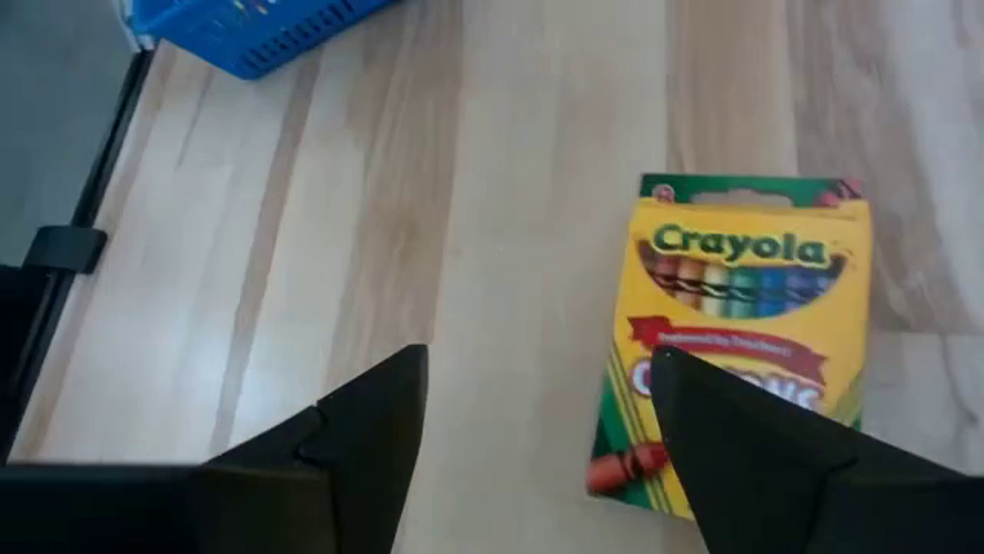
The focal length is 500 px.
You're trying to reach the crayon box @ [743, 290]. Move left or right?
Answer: Right, that's it.
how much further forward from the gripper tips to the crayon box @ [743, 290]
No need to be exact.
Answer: Estimated 0.05m.
